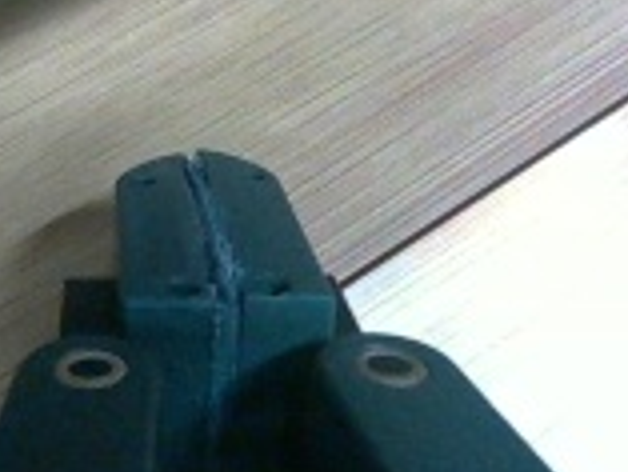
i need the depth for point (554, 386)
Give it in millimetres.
121
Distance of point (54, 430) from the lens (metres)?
0.06
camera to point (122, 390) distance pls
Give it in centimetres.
7
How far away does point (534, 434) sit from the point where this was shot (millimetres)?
118
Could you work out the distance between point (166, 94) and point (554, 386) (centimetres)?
6
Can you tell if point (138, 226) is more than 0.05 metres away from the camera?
yes
